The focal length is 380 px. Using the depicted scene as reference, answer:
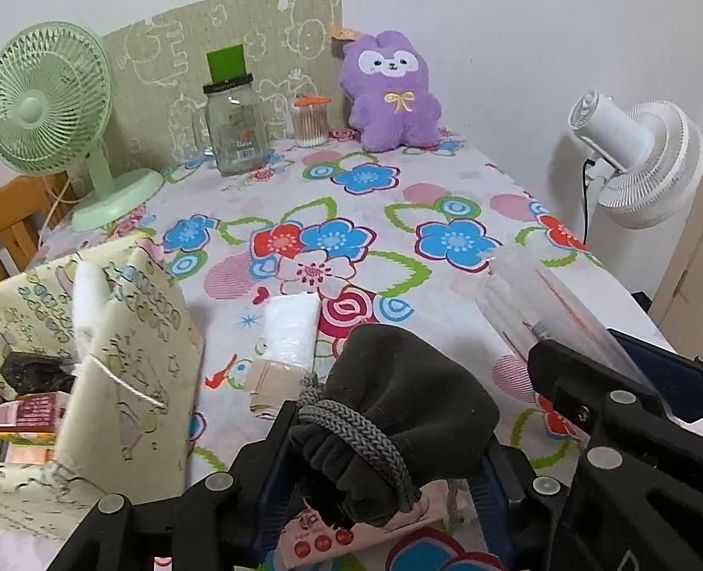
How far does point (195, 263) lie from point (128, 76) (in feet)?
1.463

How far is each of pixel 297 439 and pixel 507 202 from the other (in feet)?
1.214

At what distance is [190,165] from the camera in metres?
0.600

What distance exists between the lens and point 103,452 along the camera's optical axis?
11.4 cm

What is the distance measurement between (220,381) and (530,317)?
19.9 centimetres

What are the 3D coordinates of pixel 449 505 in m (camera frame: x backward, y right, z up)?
(-0.155, 0.046, -0.105)

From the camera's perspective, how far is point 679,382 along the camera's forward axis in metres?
0.083

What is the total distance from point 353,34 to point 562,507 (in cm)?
65.5

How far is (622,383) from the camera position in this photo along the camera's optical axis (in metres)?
0.075

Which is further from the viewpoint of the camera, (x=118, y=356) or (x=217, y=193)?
(x=217, y=193)

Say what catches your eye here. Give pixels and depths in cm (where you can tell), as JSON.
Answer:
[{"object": "yellow gift bag", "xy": [69, 394]}, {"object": "clear packet", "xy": [547, 308]}, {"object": "flowered tablecloth", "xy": [437, 240], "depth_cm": 33.4}, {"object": "purple plush toy", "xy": [391, 93], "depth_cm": 49.5}, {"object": "cotton-swab holder", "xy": [311, 121], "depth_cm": 55.1}, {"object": "pink printed tissue pack", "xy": [339, 535]}]

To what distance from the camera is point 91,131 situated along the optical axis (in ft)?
1.253

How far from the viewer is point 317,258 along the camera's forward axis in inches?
13.03

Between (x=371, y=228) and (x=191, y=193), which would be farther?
(x=191, y=193)

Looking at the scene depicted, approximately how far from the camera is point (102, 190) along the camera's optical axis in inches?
19.49

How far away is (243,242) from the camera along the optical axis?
35.7cm

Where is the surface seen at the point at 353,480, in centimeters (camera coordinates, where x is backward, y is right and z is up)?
(-8.0, 0.0, -4.5)

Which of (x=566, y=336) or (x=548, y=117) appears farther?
(x=548, y=117)
